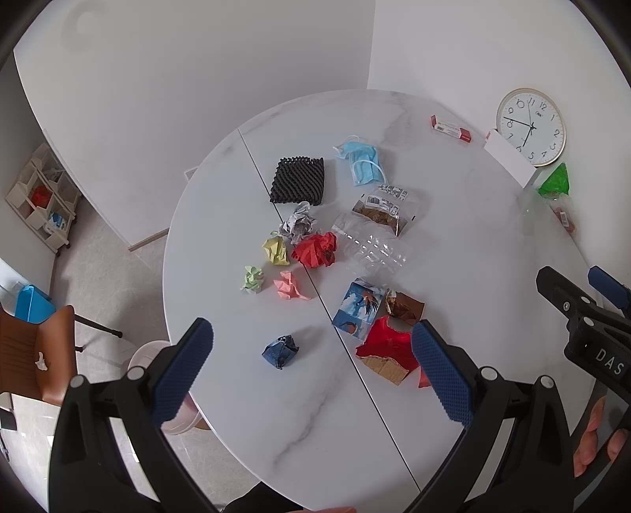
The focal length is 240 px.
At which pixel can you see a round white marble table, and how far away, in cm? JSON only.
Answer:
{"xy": [453, 253], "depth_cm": 39.9}

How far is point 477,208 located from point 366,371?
439mm

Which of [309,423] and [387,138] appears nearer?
[309,423]

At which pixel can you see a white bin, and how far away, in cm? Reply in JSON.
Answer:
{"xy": [146, 356], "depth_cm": 53.2}

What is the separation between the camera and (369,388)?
0.958 ft

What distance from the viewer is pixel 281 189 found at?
0.453m

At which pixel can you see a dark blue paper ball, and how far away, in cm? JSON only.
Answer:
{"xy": [280, 350], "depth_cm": 28.9}

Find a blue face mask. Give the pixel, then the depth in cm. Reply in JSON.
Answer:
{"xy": [360, 164], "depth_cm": 47.7}

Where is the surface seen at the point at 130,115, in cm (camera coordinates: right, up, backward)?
(-79.8, 62.7, -70.5)

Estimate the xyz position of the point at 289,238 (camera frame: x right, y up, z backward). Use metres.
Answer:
(-0.035, 0.031, -0.390)

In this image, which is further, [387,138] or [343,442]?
[387,138]

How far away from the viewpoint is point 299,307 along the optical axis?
1.162 ft

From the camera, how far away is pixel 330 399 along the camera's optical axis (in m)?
0.285

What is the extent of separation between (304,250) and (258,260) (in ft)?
0.282

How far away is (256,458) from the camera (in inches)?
9.41

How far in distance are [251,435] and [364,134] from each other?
2.297 ft

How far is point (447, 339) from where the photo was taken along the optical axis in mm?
321

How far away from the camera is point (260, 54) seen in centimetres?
77.5

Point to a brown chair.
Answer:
(36, 355)

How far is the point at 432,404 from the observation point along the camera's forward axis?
272 mm

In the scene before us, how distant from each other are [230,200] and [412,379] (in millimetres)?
458

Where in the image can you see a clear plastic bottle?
[374,249]

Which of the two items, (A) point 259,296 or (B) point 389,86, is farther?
(B) point 389,86
